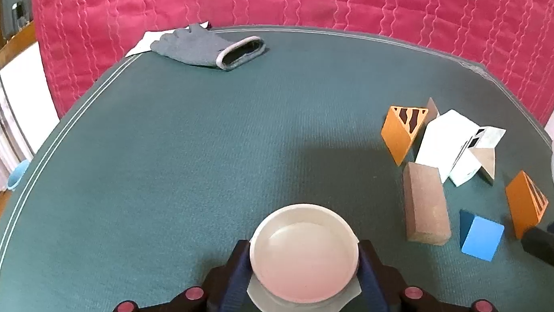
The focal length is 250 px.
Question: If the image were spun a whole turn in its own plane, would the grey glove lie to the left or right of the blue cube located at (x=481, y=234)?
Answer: Left

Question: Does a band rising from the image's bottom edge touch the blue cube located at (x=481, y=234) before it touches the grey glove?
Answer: Yes

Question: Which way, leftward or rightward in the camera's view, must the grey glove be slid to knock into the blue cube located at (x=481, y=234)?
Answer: Rightward

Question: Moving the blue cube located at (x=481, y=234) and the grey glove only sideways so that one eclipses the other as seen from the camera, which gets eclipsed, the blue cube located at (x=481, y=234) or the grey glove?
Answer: The grey glove

